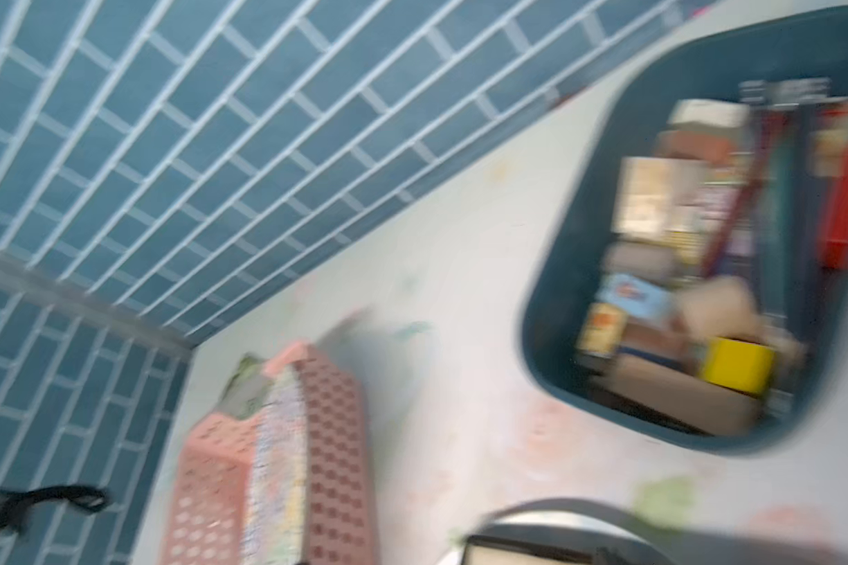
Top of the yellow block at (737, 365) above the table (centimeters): 4.0
